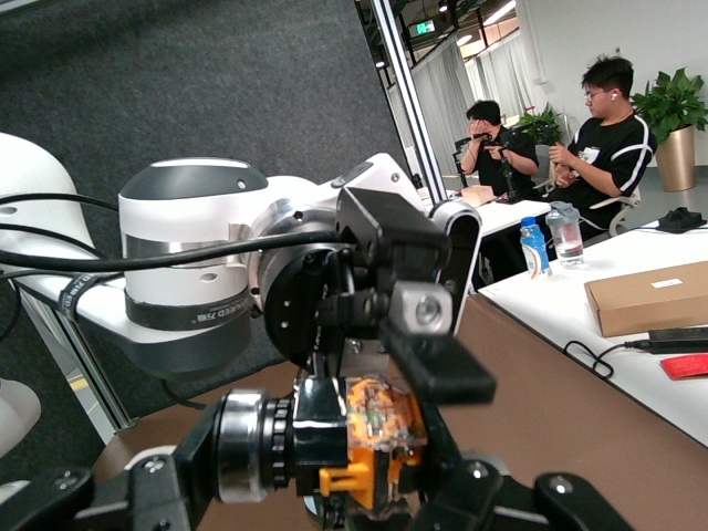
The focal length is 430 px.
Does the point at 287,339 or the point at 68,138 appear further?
the point at 68,138

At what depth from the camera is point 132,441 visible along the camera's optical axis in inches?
47.05

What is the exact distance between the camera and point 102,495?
0.356 ft

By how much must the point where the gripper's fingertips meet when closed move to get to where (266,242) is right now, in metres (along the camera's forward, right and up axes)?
(0.050, -0.034, 0.072)

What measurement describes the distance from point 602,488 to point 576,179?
7.154ft

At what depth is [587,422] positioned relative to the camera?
717mm

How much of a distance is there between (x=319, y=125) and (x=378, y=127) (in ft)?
0.614

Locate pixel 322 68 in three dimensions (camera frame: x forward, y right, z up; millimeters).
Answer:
(1299, -104, 608)

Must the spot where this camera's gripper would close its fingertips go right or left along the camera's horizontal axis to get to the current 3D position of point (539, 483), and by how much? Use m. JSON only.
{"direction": "right", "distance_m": 0.056}

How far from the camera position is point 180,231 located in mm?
311

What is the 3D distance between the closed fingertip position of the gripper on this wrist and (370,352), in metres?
0.039

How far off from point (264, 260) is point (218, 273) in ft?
0.112

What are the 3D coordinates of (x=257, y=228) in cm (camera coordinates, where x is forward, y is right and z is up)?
(24.6, -5.7, 2.2)

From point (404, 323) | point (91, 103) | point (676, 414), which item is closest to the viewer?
point (404, 323)

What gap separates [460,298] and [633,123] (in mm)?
2645

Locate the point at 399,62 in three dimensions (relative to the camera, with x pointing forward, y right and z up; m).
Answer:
(1.202, 0.122, 0.578)

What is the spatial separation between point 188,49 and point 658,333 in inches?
54.98

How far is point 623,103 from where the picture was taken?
2363mm

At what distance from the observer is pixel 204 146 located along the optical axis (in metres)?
1.288

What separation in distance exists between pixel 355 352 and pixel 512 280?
4.177 feet

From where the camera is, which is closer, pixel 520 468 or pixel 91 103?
pixel 520 468

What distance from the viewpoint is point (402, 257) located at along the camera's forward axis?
142 mm

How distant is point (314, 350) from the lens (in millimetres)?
215

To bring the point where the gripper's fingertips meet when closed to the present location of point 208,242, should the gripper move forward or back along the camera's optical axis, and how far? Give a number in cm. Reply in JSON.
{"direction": "forward", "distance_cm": 8.0}

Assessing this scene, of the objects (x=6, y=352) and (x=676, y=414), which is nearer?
(x=676, y=414)

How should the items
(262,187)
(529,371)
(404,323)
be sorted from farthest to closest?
(529,371) → (262,187) → (404,323)

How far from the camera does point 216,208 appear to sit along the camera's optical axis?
250mm
